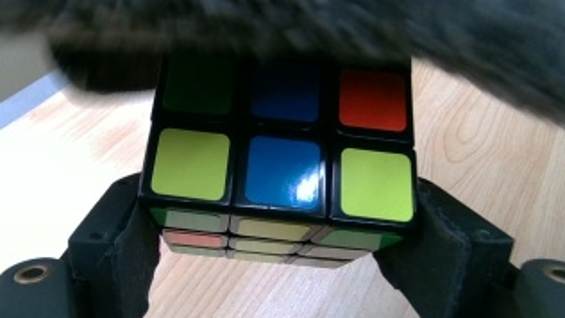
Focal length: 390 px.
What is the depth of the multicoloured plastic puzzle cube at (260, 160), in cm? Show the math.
Actual size ≈ 5.9 cm
Edge pixels: (145, 156), (414, 166)
Size in pixels = √((414 − 145)² + (166 − 156)²) = 269 px
Distance from the camera = focal length × actual size ÷ size in pixels = 390 × 5.9 ÷ 269 = 8.6 cm
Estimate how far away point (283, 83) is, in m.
0.088
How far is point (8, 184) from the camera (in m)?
0.371
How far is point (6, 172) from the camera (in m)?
0.390
